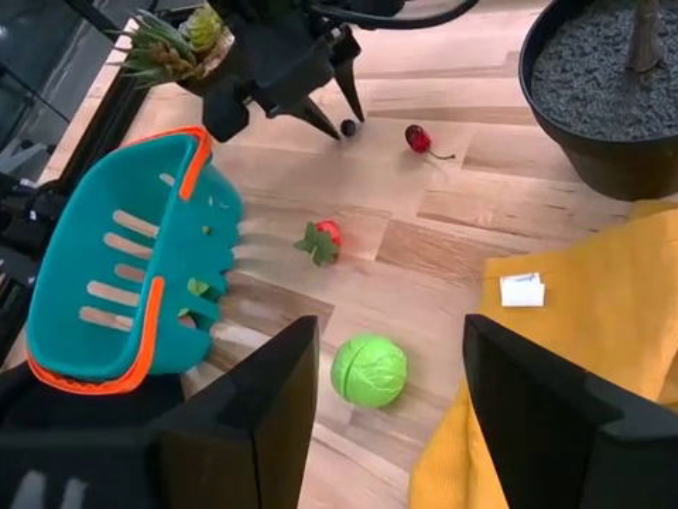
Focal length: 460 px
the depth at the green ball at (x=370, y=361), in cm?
The green ball at (x=370, y=361) sits about 29.9 cm away.
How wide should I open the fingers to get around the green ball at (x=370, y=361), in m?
Somewhere near 0.049 m.
